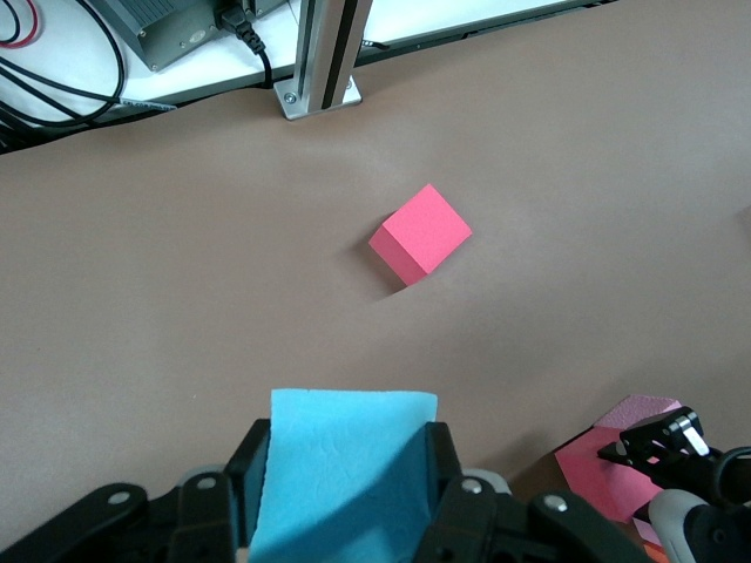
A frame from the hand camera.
distance the metal post @ (332, 24) to the pink block @ (415, 239)	178 millimeters
the metal post @ (332, 24) distance from lens	331 millimeters
the pink block @ (415, 239) width estimate	78 millimeters
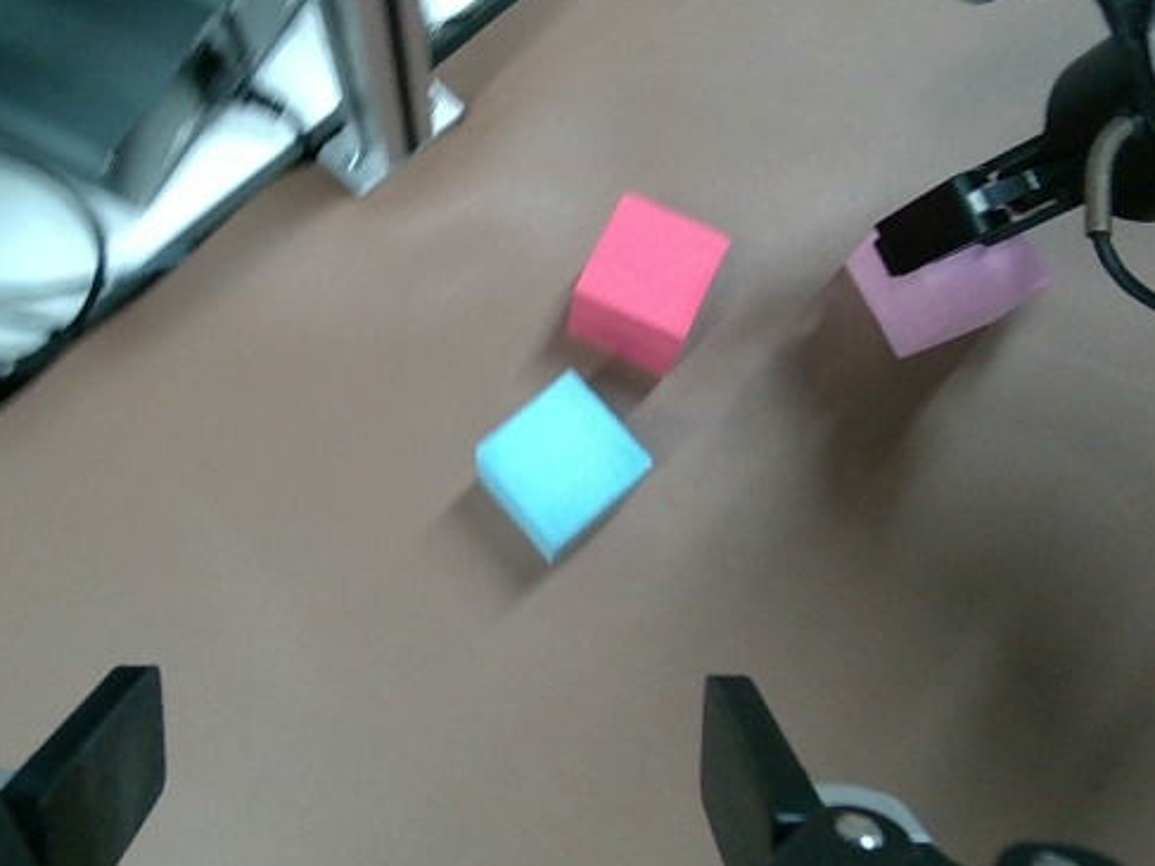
distance the pink block @ (651, 274) to the light blue block @ (560, 463)	107 millimeters
the light blue block @ (560, 463) distance from lens	429 millimeters
the light blue block @ (560, 463) width estimate	68 millimeters
